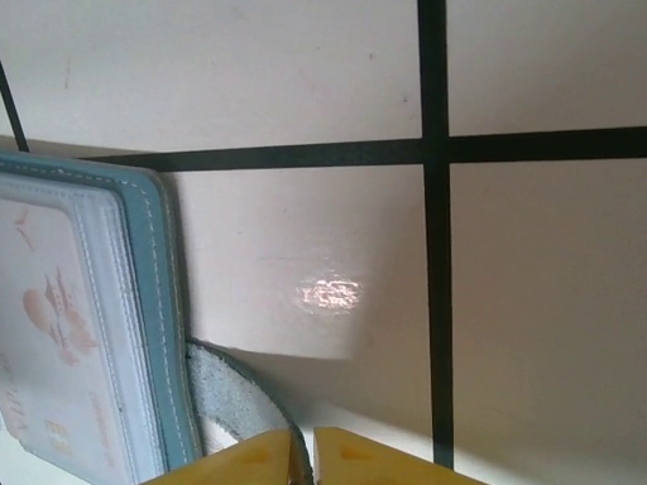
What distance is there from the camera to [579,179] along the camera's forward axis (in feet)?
0.229

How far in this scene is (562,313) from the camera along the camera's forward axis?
0.077 meters

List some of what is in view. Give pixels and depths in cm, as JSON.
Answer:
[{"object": "pale credit card", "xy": [34, 323], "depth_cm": 12.7}]

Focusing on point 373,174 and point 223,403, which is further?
point 223,403

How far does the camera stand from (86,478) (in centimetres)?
14.8

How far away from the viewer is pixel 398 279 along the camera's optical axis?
8.7cm

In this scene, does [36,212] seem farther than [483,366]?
Yes

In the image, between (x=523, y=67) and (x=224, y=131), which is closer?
(x=523, y=67)

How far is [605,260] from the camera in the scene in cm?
7.2

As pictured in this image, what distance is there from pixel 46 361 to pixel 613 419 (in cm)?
13.4

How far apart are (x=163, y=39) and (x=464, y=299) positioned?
0.070 m

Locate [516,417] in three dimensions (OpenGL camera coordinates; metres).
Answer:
(0.033, -0.030, -0.086)

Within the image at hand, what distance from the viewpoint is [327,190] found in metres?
0.087

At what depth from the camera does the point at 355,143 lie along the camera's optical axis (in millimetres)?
82

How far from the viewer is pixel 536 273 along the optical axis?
0.252 feet

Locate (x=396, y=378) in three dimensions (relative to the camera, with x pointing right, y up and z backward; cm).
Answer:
(1.4, -2.6, -9.4)

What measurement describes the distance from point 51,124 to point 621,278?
0.115 meters

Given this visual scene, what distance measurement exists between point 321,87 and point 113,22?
0.147ft
